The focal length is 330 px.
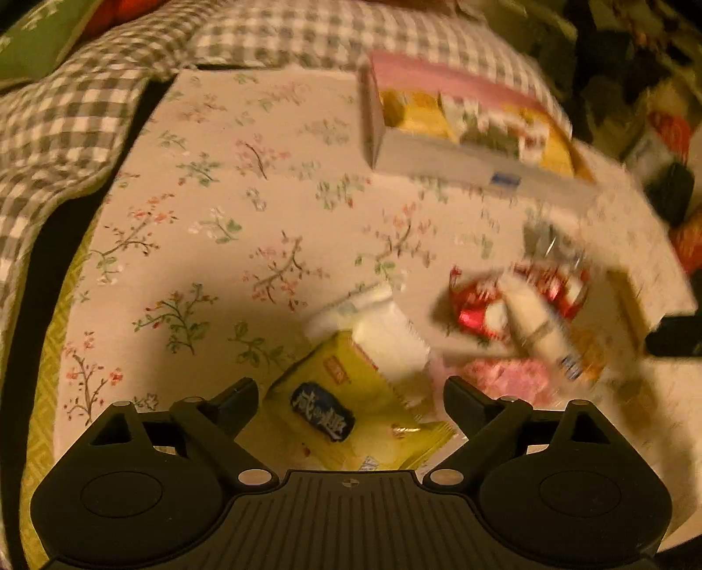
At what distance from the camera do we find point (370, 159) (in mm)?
275

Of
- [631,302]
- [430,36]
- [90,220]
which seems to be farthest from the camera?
[430,36]

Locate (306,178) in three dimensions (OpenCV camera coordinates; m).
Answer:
(-0.037, -0.101, 0.250)

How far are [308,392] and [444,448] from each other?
9.3cm

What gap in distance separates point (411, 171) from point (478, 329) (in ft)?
0.522

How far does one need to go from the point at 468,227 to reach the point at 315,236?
0.131 m

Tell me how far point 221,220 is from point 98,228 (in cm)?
10.6

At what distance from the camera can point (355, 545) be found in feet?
0.133

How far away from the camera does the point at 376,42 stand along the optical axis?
325 mm

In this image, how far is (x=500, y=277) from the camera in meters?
0.205

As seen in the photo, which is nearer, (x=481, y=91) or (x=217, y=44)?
(x=217, y=44)

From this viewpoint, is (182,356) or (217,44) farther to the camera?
(217,44)

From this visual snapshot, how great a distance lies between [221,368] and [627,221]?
1.735 ft

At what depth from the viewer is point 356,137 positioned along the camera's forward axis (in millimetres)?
287

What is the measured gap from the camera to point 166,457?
61 mm

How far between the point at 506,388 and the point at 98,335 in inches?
9.95

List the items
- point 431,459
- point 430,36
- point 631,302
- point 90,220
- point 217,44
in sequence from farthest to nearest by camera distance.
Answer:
point 430,36 > point 217,44 > point 631,302 > point 90,220 > point 431,459

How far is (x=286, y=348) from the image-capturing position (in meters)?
0.189

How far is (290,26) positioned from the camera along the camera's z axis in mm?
297

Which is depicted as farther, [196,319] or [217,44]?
[217,44]

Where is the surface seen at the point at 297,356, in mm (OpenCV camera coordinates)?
(-32, 31, 188)

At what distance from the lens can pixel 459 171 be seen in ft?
0.870

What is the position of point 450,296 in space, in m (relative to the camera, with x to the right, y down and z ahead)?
(0.070, -0.005, 0.227)
